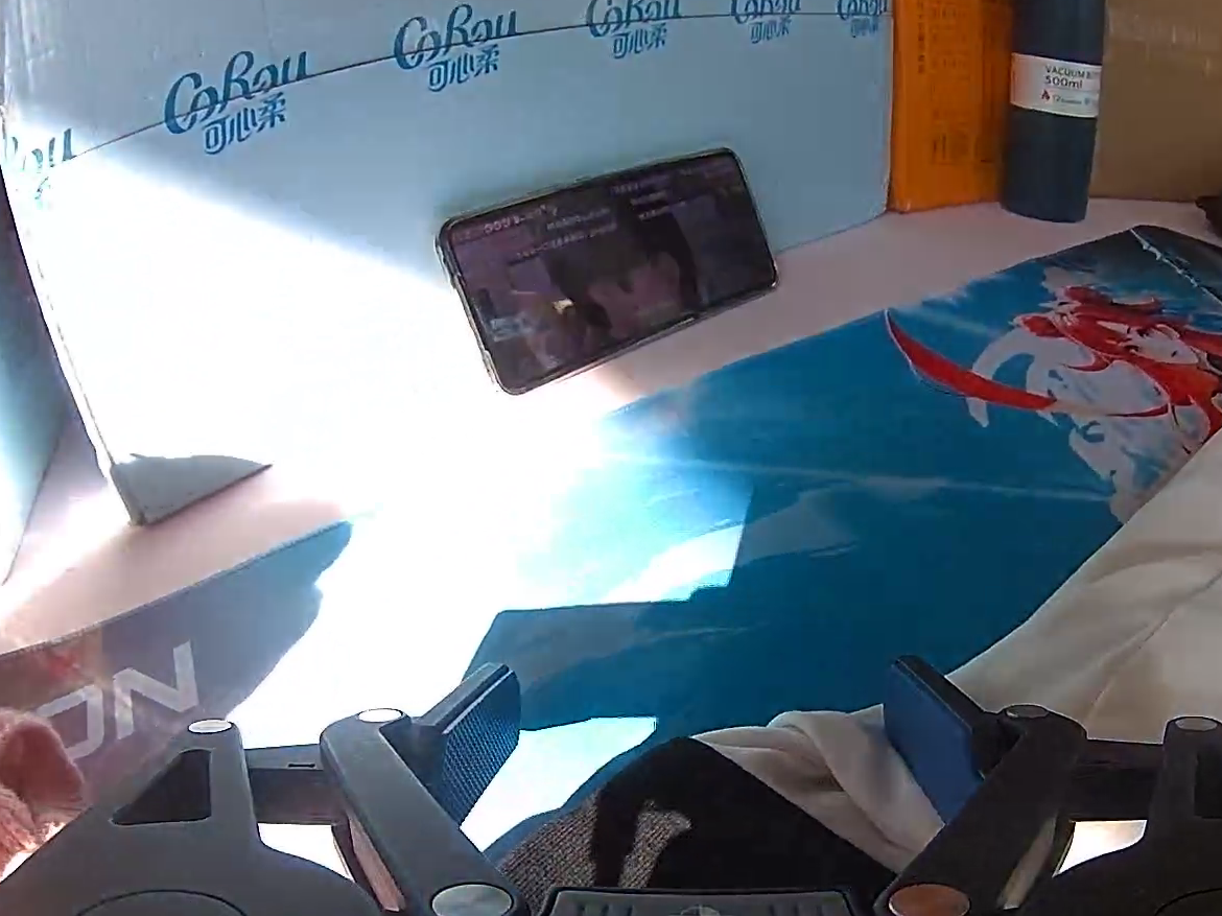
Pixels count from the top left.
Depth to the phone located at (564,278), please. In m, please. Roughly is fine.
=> Looks like 0.31 m.
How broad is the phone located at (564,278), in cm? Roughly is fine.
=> Something like 7 cm.
